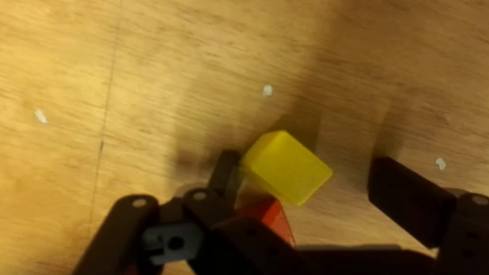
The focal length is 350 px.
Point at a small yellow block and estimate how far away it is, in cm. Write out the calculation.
Pixel: (283, 167)
Edge pixels: (254, 143), (313, 192)
Size in the image = sqrt((313 - 254)^2 + (192 - 143)^2) = 77 px
True size: about 3.1 cm
Distance = focal length * true size / size in the image = 350 * 3.1 / 77 = 14.1 cm
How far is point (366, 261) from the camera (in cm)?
9.0
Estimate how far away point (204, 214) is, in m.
0.109
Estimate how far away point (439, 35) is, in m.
0.134
